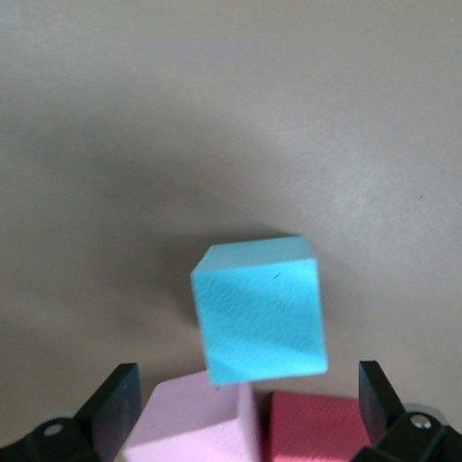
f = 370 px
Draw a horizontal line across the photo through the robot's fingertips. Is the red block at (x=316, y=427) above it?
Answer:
No.
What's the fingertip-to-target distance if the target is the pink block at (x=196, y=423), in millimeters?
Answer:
Measured from the fingertips, the pink block at (x=196, y=423) is 52 mm away.
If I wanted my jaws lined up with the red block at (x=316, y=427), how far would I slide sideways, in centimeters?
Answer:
With respect to the gripper tips, the lateral displacement of the red block at (x=316, y=427) is 3.6 cm right.
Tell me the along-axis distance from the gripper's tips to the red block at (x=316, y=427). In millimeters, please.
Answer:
Moving straight along its axis, the tool tip reaches the level of the red block at (x=316, y=427) after 50 mm.
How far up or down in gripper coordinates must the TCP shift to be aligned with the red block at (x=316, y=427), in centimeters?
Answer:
The up/down offset of the red block at (x=316, y=427) from the tool axis, in gripper coordinates, is 6.3 cm down.
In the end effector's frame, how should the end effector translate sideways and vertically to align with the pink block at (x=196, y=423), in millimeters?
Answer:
The in-plane displacement from the gripper axis to the pink block at (x=196, y=423) amounts to 28 mm left and 40 mm down.
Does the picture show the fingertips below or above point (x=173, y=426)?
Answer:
The fingertips appear above point (x=173, y=426) in the picture.
